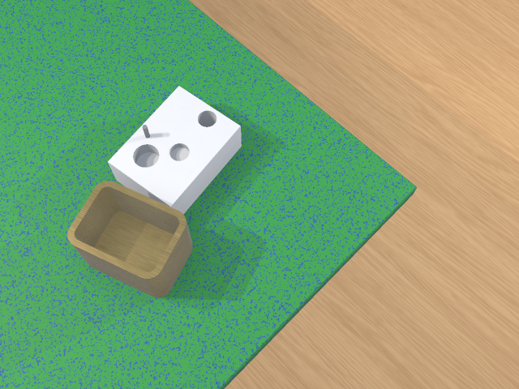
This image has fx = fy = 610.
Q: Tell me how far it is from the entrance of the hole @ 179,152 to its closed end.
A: 1.1 cm
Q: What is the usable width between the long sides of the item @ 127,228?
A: 7.7 cm
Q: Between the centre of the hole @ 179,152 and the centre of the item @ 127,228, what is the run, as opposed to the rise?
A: 13.2 cm
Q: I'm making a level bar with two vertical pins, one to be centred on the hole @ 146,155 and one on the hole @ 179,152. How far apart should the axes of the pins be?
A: 4.5 cm
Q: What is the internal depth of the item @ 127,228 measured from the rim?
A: 8.2 cm
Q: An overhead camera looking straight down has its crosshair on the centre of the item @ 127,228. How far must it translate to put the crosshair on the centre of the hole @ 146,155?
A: 11.5 cm
